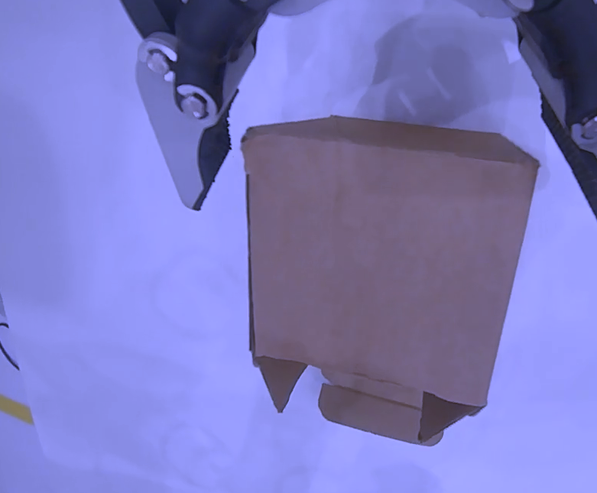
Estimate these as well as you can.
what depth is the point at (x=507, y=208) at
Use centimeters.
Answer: 8.2
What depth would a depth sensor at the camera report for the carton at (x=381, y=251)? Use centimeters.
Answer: 10.0
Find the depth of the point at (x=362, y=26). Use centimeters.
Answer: 15.4
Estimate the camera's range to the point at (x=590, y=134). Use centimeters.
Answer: 6.3
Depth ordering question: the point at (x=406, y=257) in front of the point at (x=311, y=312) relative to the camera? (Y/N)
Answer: Y.
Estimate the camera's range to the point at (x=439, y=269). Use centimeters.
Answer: 9.6
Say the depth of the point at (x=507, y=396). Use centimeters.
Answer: 19.1
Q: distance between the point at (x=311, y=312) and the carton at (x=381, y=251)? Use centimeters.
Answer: 3.3
